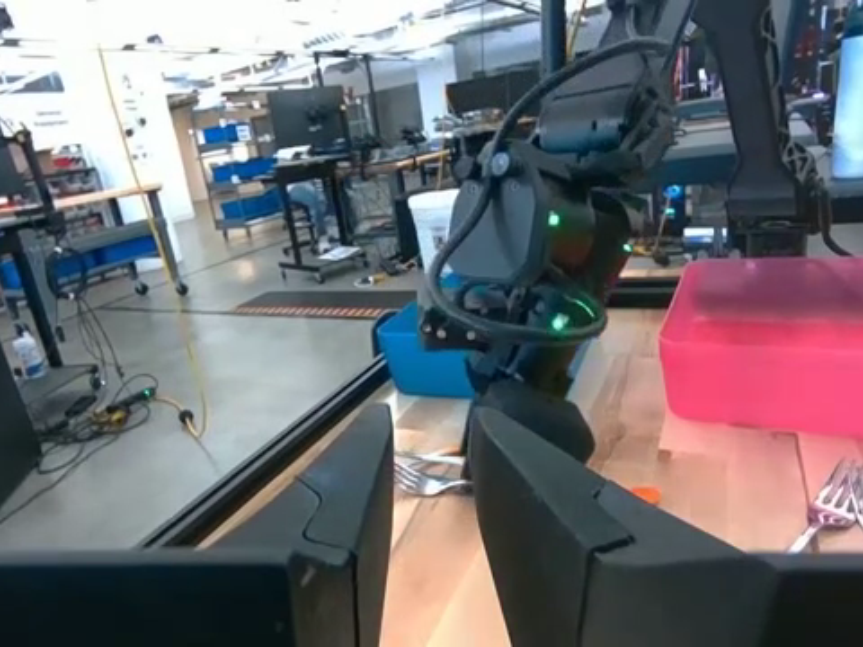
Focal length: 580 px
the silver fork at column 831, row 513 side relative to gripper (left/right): Right
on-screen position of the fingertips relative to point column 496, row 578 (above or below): Above
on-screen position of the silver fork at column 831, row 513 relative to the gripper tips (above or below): Below
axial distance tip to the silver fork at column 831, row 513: 0.18 meters
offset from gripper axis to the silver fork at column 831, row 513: Right 0.25 meters, then down 0.16 meters
